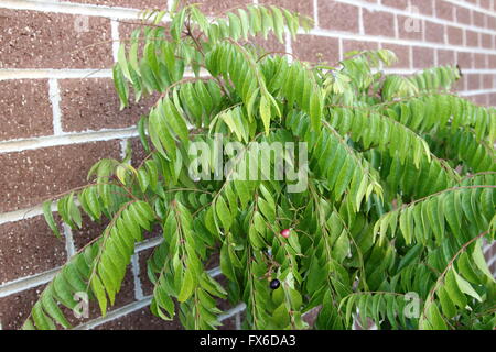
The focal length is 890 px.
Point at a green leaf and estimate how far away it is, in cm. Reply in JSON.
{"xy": [266, 113], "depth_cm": 98.0}
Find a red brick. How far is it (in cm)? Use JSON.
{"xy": [97, 106], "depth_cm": 121.5}
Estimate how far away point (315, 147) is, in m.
1.041
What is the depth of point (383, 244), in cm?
117.5
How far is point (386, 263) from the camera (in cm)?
117.3
